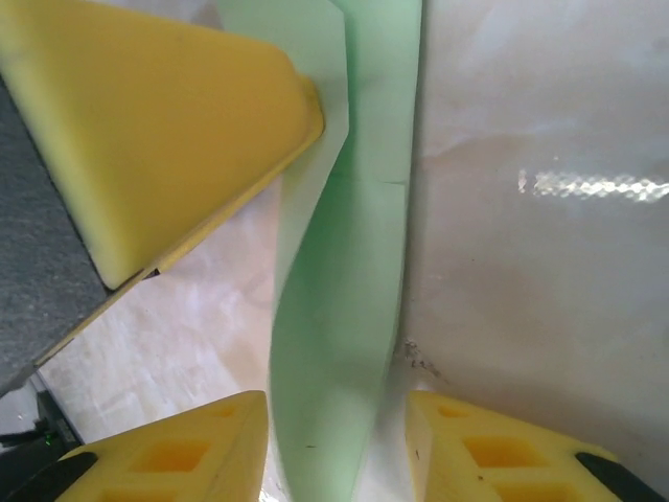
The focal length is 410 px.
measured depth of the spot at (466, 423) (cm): 7
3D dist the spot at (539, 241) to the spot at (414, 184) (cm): 3
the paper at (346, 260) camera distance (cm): 10
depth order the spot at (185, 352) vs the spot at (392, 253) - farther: spot at (185, 352)
